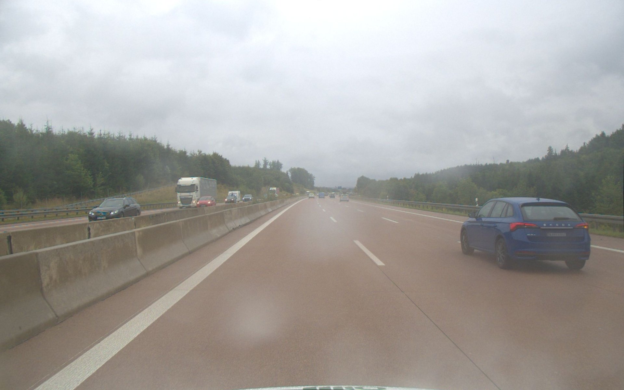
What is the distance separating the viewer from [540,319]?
21.4ft

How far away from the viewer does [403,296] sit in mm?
7859

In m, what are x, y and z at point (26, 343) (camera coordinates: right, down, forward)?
(-2.88, 1.43, 5.19)

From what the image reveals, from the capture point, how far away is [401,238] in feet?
59.7

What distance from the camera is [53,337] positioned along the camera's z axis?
17.8 feet

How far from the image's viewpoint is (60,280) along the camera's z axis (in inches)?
257

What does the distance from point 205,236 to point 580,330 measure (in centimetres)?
1087

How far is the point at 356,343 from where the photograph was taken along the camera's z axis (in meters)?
5.42

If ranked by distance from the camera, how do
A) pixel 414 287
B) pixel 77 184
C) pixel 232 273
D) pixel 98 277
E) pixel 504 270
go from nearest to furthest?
pixel 98 277
pixel 414 287
pixel 232 273
pixel 504 270
pixel 77 184

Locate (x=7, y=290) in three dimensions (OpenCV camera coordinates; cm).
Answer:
(-316, 96, 537)

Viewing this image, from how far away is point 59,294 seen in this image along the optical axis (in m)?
6.35

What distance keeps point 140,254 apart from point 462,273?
6088 mm

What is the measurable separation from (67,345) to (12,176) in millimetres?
71967

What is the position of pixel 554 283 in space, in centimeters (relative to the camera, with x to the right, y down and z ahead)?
(417, 153, 920)

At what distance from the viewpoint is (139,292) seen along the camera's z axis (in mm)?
7954

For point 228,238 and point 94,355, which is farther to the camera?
point 228,238

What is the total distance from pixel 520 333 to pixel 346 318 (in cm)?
200

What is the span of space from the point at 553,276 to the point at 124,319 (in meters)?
7.67

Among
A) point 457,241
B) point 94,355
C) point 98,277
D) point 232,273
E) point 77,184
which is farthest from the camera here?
point 77,184

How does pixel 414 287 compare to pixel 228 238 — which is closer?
pixel 414 287

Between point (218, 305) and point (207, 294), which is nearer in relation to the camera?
point (218, 305)

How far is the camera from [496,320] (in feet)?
20.9

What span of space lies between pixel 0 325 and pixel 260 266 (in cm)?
626
